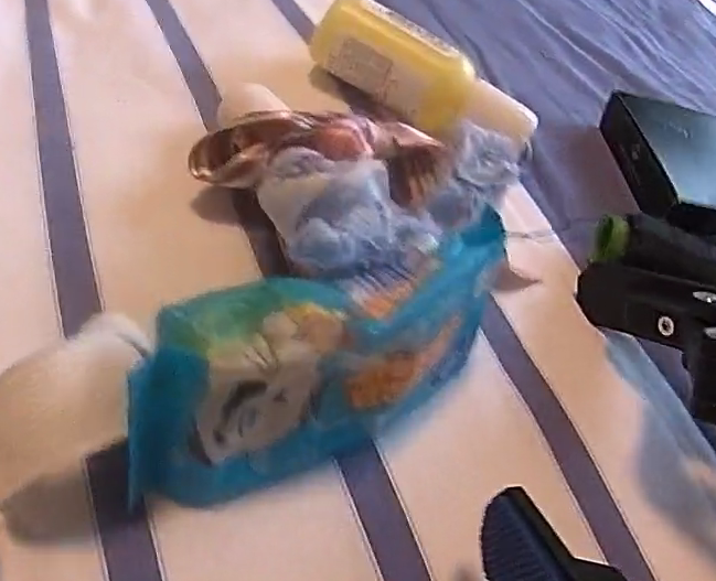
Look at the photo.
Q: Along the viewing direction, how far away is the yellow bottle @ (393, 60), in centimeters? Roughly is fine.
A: about 22 centimeters
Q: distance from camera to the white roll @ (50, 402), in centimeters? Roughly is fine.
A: about 10 centimeters
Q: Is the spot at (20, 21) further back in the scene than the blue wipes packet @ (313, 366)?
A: yes
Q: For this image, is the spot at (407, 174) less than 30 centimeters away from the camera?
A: yes
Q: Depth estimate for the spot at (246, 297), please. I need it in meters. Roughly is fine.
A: about 0.12 meters
